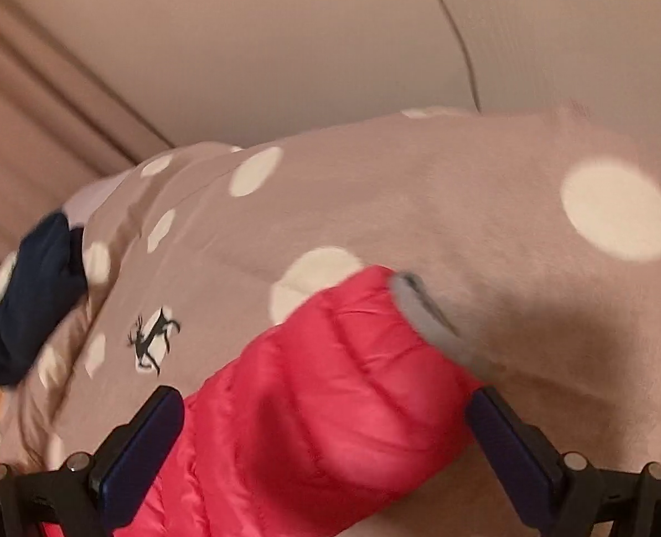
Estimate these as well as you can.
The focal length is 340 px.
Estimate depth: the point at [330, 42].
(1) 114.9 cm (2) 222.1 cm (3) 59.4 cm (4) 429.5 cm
3
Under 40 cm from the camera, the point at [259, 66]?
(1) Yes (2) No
2
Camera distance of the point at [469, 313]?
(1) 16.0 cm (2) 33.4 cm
1
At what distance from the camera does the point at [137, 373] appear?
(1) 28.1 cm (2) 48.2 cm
1
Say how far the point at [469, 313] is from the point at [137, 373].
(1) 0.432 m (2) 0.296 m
2
